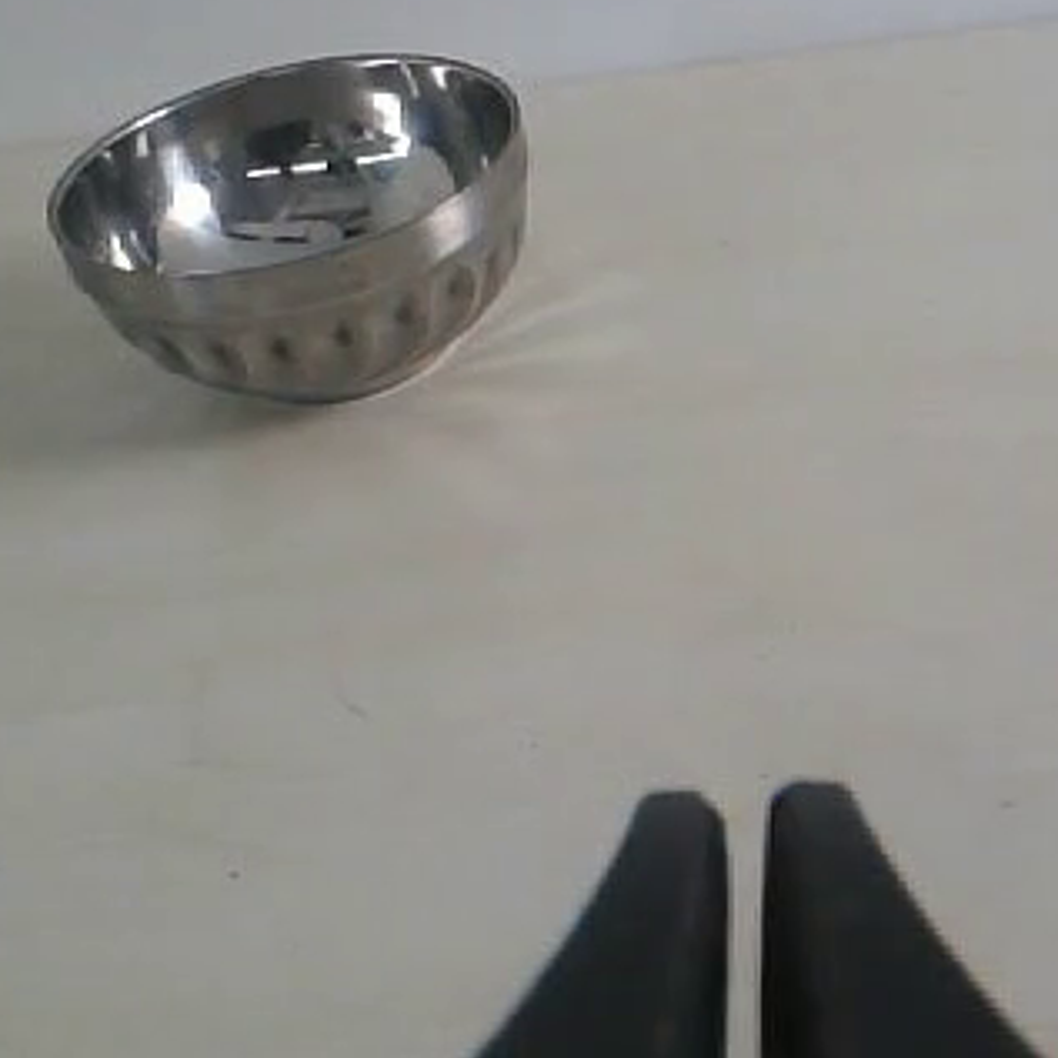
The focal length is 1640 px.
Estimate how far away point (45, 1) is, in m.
0.648
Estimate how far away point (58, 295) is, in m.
0.574
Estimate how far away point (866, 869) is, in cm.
9.8
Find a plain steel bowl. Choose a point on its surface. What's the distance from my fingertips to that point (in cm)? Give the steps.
Where the fingertips would meet: at (742, 908), depth ~ 12.0 cm
Plain steel bowl: at (231, 225), depth ~ 50.3 cm
Ahead = object depth - fingertip depth = 50.3 - 12.0 = 38.3 cm
Right of the fingertips ~ -15.7 cm
Down from the fingertips ~ -10.7 cm
Distance = sqrt(ahead**2 + right**2 + down**2) = sqrt(38.3**2 + (-15.7)**2 + (-10.7)**2) = 42.8 cm
